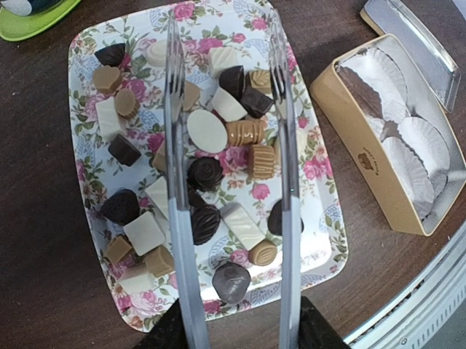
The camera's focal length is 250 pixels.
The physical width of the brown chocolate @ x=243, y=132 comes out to 2 centimetres.
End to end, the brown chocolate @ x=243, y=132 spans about 3 centimetres.
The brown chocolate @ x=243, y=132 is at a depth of 19 centimetres.
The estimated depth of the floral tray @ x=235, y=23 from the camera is 22 centimetres.
